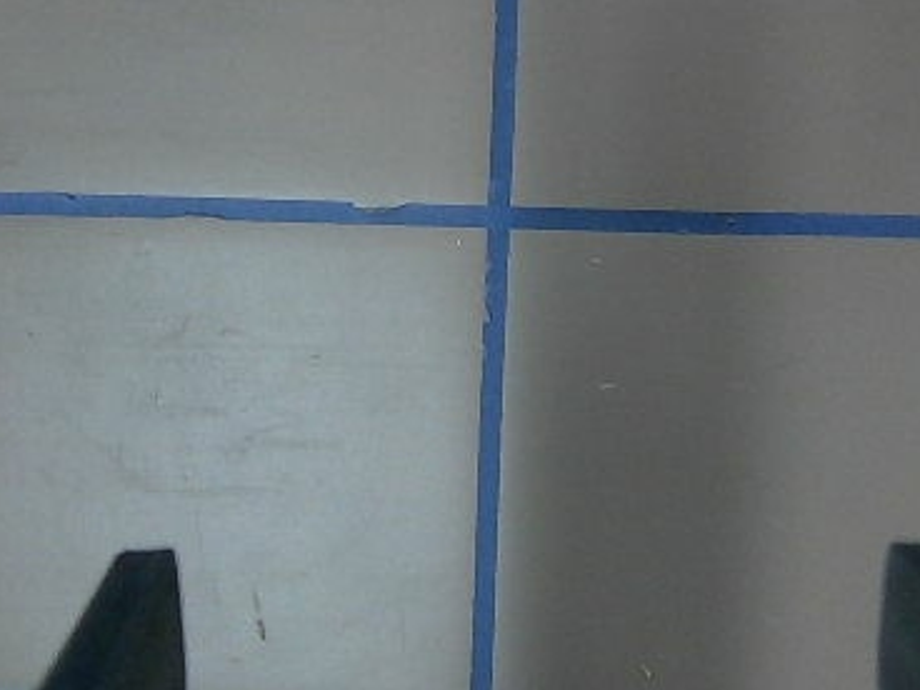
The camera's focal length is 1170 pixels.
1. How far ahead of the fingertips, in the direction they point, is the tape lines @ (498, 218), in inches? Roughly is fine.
Approx. 14in.
